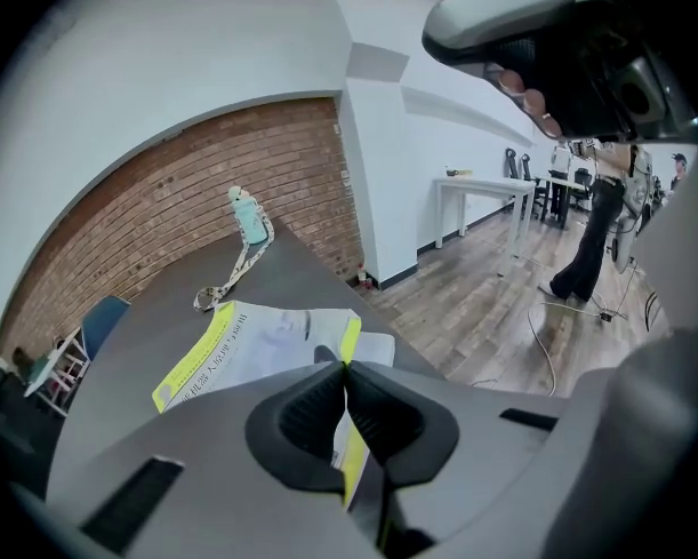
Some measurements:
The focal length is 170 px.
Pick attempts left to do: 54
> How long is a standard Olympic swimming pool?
50 metres
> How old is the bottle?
The photo can't show the bottle's age, so I can't tell.
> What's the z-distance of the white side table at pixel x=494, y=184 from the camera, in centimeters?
Relative to the camera, the white side table at pixel x=494, y=184 sits at a depth of 112.3 centimetres.
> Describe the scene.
A black gripper is over a dark table with a white and yellow printed book and a teal bottle with a patterned strap. Behind it are a brick wall, white walls and a wood-look floor. People and white tables can be seen on the right.
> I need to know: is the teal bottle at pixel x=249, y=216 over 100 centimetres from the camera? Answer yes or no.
No
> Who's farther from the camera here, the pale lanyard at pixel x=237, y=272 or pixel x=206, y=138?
Between the pale lanyard at pixel x=237, y=272 and pixel x=206, y=138, the greater distance from the camera belongs to pixel x=206, y=138.
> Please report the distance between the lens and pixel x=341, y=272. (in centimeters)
Along the camera's viewing axis, pixel x=341, y=272 is 160.1 centimetres out.
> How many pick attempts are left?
54 pick attempts
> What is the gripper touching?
A yellow-edged book or booklet, it appears
